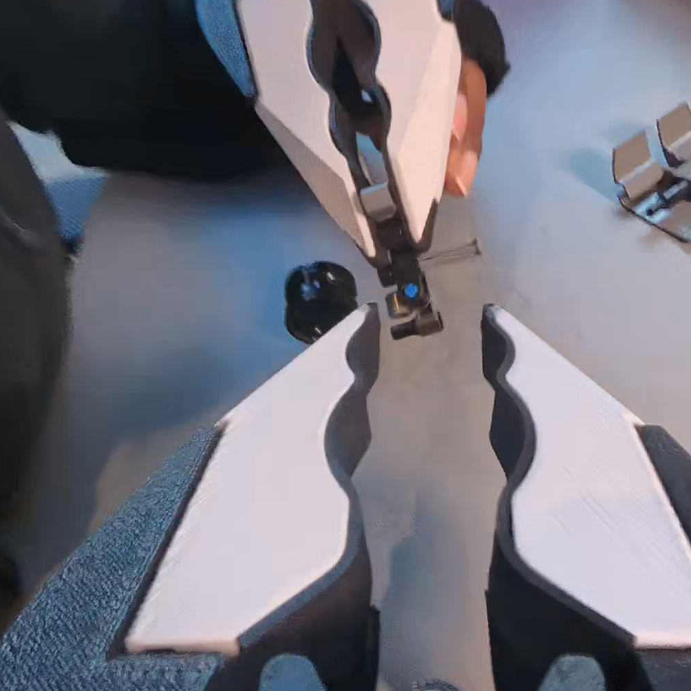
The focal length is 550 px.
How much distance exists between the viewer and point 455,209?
271mm

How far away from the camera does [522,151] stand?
28.2cm

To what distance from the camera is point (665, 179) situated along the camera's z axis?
235 millimetres

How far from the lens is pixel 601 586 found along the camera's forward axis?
0.206 ft

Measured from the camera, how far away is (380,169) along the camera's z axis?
1.054ft

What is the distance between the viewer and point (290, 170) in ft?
1.091

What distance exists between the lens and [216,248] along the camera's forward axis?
0.309 meters

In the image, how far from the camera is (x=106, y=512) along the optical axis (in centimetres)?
23.0
